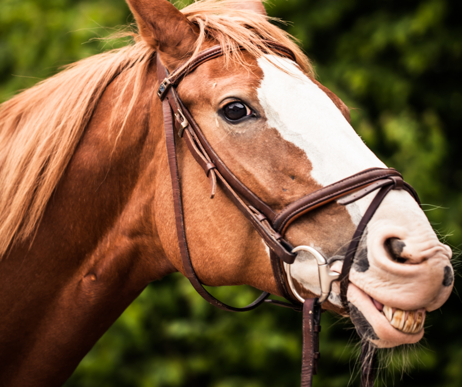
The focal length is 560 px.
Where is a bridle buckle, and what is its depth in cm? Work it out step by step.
Location: (181, 122)
Endpoints: (179, 109), (182, 136)
Apparent span = √((182 - 179)² + (136 - 109)²) = 27 px
Physical span ≈ 4.0 cm
Depth = focal length × physical span / apparent span = 560 × 4.0 / 27 = 83.0 cm
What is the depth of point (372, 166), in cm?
72.6
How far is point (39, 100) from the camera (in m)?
0.931
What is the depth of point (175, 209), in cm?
81.9
